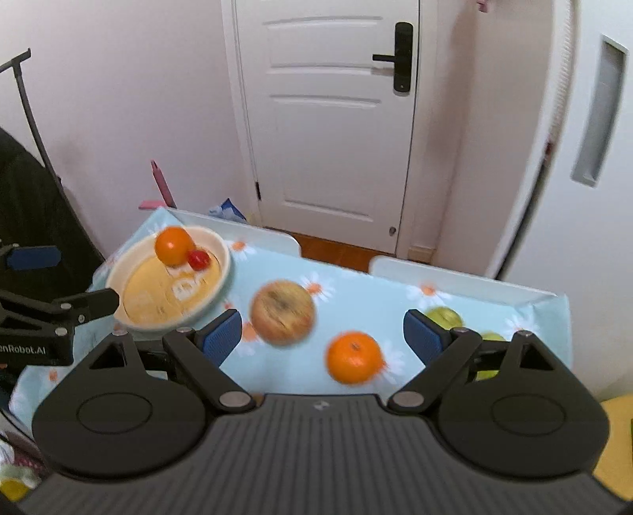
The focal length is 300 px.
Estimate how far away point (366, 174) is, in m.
1.273
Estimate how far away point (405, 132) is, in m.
1.081
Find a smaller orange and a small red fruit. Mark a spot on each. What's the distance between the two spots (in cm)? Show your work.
Smaller orange: pixel (355, 358), depth ≈ 26.8 cm
Small red fruit: pixel (198, 260), depth ≈ 39.8 cm
Gap across the image ≈ 22.4 cm
Depth gap = 39.8 − 26.8 = 13.0 cm
Total distance = √(gap across the image² + depth gap²) = √(22.4² + 13.0²) = 25.9 cm
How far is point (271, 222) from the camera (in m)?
1.678
